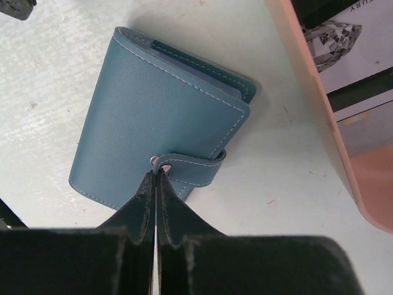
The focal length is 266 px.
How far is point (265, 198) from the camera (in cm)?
18.1
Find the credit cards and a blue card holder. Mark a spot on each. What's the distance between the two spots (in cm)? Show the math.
Credit cards: at (369, 43), depth ≈ 11.0 cm
Blue card holder: at (154, 117), depth ≈ 13.3 cm
Difference across the image ≈ 9.5 cm
Depth difference = 13.3 - 11.0 = 2.3 cm
Distance = √(difference across the image² + depth difference²) = √(9.5² + 2.3²) = 9.8 cm
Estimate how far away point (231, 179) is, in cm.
17.6
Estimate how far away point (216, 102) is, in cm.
12.4
